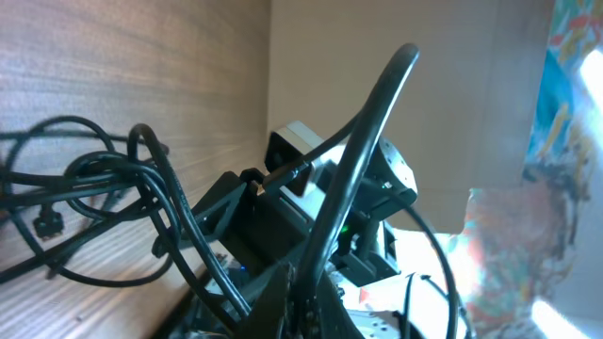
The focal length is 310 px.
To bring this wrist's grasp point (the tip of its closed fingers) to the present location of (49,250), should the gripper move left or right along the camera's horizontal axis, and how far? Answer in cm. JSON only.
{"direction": "left", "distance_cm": 22.0}

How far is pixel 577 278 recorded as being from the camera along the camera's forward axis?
2.81 m

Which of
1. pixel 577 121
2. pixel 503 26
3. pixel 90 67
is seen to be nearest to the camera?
pixel 90 67

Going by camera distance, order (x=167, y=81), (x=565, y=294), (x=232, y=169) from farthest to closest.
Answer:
(x=565, y=294), (x=232, y=169), (x=167, y=81)

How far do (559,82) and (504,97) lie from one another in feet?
7.39

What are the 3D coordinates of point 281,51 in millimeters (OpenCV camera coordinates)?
(-63, -359, 917)

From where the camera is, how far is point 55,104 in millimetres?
259

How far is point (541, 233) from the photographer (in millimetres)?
2777

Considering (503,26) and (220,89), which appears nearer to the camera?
(220,89)

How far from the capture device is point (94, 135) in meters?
0.30

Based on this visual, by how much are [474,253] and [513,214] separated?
50.6 centimetres

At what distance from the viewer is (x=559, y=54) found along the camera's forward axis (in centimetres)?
225.3

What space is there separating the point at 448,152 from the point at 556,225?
2.66m

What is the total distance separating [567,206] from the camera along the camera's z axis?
2704 millimetres

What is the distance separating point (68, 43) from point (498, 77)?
100.9 cm

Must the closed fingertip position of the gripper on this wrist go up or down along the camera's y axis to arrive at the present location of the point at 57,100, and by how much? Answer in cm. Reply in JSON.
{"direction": "up", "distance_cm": 9.4}

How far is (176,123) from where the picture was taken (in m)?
0.45

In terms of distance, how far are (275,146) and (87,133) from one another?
204 mm

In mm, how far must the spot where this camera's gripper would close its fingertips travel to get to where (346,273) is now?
244

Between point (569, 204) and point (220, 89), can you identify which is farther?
point (569, 204)

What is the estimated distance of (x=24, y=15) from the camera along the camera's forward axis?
0.757ft

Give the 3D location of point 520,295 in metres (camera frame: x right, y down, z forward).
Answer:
(2.097, 1.198, 2.899)

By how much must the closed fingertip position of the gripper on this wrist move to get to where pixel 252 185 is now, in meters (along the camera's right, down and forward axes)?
(-0.040, -0.021, 0.157)

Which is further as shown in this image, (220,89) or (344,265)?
(220,89)

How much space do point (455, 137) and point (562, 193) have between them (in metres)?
2.58

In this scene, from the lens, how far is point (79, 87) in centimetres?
28.2

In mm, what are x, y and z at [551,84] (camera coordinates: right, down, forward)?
(2065, -714, 2499)
